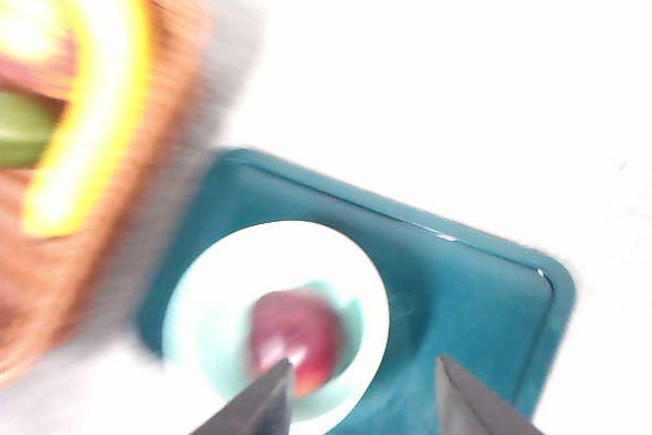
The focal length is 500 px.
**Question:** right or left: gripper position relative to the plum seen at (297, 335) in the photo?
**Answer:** Right.

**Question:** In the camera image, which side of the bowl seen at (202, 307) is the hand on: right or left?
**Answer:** Right.

